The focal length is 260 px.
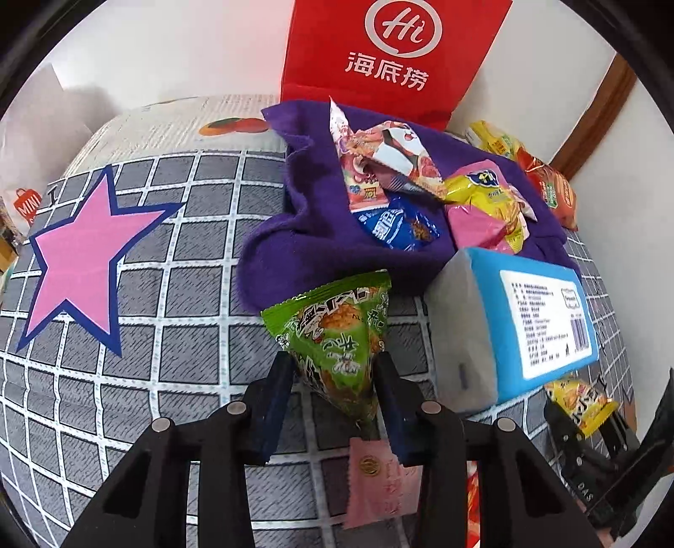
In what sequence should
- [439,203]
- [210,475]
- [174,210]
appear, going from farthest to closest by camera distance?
[439,203] → [174,210] → [210,475]

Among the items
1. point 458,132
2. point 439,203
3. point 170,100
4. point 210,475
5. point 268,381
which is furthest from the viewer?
point 458,132

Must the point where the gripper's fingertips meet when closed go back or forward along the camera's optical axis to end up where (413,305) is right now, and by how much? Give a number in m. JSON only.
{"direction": "forward", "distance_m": 0.043}

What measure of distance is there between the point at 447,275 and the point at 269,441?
13.2cm

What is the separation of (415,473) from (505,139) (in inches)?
18.78

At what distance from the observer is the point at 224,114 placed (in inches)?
9.86

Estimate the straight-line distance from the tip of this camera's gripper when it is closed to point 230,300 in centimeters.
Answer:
6.9

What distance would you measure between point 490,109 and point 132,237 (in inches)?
23.30

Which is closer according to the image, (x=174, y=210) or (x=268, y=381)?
(x=268, y=381)

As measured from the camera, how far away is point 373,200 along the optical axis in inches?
7.87

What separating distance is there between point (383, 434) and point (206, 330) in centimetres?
11.7

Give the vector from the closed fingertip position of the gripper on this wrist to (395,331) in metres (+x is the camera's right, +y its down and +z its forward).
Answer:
(0.041, -0.010, 0.031)

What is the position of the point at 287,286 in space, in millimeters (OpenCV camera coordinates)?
(-24, -3, 141)

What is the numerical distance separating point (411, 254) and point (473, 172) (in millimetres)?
133

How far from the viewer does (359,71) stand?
0.208m

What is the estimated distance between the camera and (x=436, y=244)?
7.68 inches

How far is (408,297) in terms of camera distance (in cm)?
17.5

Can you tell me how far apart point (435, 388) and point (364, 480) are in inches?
2.89

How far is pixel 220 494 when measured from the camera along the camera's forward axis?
4.1 centimetres

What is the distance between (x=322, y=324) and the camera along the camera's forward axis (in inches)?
4.24

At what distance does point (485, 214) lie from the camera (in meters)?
0.190

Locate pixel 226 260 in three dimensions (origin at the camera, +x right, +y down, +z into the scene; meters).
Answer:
(-0.068, -0.021, 0.157)

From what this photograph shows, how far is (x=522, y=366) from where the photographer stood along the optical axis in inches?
4.10

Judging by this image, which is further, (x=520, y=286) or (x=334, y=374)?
(x=520, y=286)

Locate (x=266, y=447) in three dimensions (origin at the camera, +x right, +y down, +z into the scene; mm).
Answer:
(-19, 45, 65)

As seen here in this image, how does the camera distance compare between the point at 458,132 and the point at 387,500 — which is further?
the point at 458,132

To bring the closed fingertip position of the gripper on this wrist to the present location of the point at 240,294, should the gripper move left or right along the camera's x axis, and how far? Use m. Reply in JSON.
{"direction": "left", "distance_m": 0.051}
